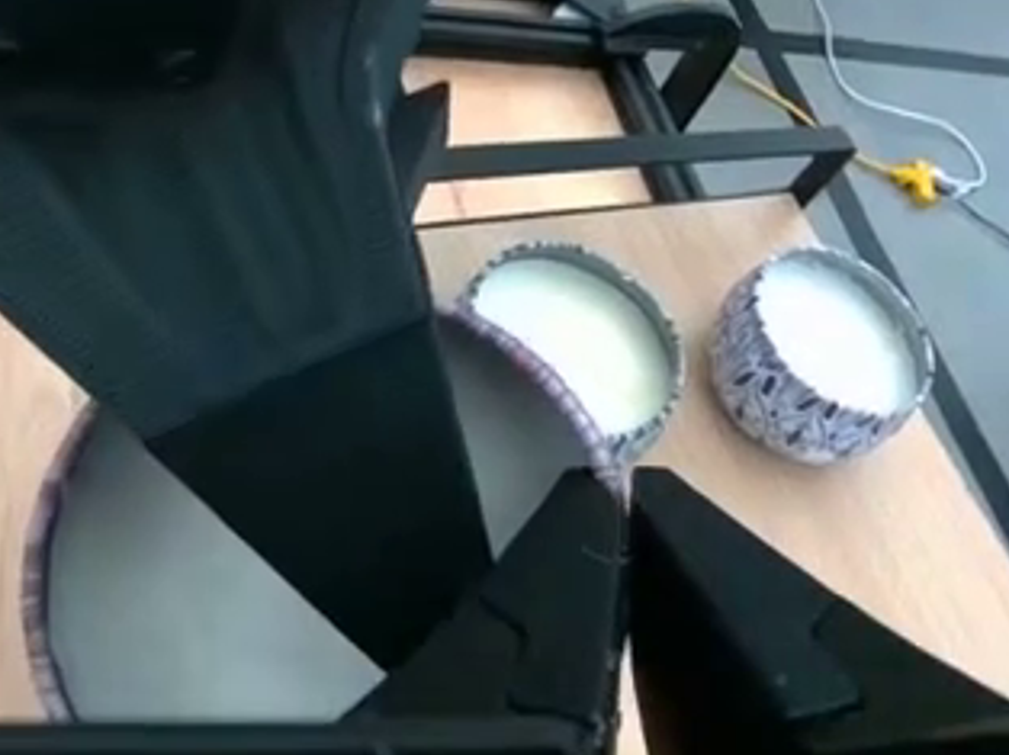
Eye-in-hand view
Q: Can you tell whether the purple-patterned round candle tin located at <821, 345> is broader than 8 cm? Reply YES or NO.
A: NO
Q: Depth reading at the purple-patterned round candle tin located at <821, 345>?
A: Approximately 29.4 cm.
